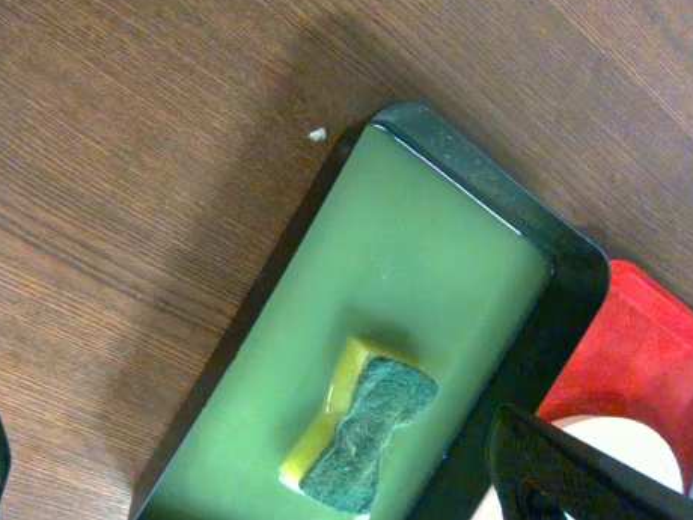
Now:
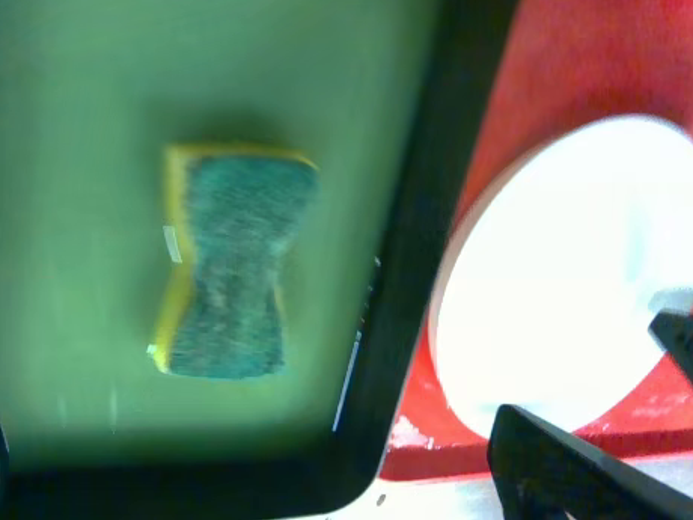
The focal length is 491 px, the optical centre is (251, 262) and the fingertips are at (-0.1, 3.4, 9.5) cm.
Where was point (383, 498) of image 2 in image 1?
out of view
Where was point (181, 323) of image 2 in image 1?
[321, 456]
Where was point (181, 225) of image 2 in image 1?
[345, 390]
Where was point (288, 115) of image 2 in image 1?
[426, 342]
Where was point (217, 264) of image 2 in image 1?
[360, 425]
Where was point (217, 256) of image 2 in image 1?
[362, 420]
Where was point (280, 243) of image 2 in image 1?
[401, 424]
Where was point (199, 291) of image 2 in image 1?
[337, 438]
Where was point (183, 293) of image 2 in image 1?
[325, 434]
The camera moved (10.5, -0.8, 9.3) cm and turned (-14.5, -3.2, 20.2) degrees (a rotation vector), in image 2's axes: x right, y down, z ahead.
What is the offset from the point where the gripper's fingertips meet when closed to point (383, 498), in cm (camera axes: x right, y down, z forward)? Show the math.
In image 1: out of view, so can't triangulate
Depth ≈ 30.2 cm
Right of the camera = (x − centre x) × depth ÷ focal length = (383 − 251) × 30.2 ÷ 491 = 8.1 cm
Down from the camera = (y − centre y) × depth ÷ focal length = (498 − 262) × 30.2 ÷ 491 = 14.5 cm
Offset = (right, down, depth) − fingertips = (8.1, 14.5, 30.2) − (-0.1, 3.4, 9.5) = (8.2, 11.1, 20.7) cm
Between the fingers? no
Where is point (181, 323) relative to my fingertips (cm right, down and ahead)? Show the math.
In image 1: (321, 456)
Lens distortion: small
Corrected for the turn = (321, 456) rotated by (14.5, 3.2, -20.2) degrees = (383, 288)
Disparity in x = 383 − 181 = 202 px
Pixels from centre = 383 − 251 = 132 px
Depth = (focal length × move right − pixels from centre × move ahead) ÷ disparity = (491 × 10.5 − 132 × 9.3) ÷ 202 = (5155.5 − 1227.6) ÷ 202 = 3927.9 ÷ 202 = 19.4 cm
Right of the camera = (x − centre x) × depth ÷ focal length = (181 − 251) × 19.4 ÷ 491 = -2.8 cm
Down from the camera = (y − centre y) × depth ÷ focal length = (323 − 262) × 19.4 ÷ 491 = 2.4 cm
Offset = (right, down, depth) − fingertips = (-2.8, 2.4, 19.4) − (-0.1, 3.4, 9.5) = (-2.7, -1.0, 9.9) cm
Between the fingers? no
